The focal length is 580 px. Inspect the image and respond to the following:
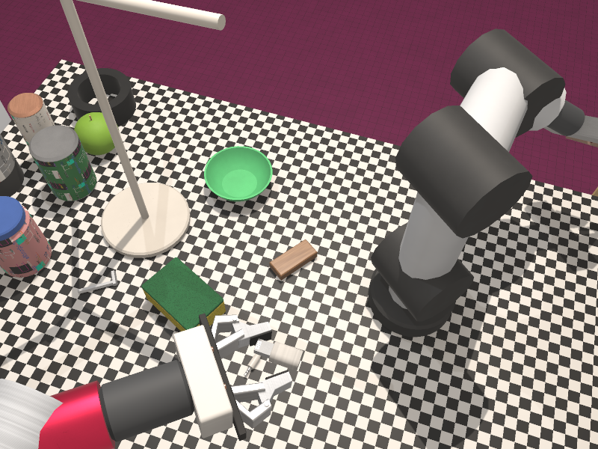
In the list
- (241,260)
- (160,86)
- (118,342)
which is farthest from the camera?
(160,86)

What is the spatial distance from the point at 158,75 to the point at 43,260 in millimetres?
1387

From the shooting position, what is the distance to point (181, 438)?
29.60 inches

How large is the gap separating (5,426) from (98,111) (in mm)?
695

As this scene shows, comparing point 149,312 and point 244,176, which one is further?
point 244,176

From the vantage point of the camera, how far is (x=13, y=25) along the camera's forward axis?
2.248m

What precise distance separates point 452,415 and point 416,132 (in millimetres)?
405

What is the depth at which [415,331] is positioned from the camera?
81.5 cm

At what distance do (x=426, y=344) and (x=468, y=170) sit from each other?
352 millimetres

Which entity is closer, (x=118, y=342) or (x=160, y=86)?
(x=118, y=342)

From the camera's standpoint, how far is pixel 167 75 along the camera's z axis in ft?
6.929

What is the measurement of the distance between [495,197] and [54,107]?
84.1 centimetres

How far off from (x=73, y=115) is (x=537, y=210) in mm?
839

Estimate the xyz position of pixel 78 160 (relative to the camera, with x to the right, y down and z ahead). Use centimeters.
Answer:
(-34.4, -9.9, 89.5)

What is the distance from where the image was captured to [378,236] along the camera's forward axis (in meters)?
0.928

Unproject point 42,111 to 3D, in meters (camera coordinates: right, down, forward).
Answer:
(-0.400, -0.176, 0.898)

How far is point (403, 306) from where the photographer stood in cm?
81.7

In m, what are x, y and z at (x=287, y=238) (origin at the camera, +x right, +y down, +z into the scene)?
(-0.019, 0.022, 0.923)

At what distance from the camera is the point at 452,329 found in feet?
2.763

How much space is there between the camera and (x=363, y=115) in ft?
6.634

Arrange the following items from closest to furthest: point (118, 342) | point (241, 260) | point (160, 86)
point (118, 342)
point (241, 260)
point (160, 86)

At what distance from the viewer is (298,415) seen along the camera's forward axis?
770 mm
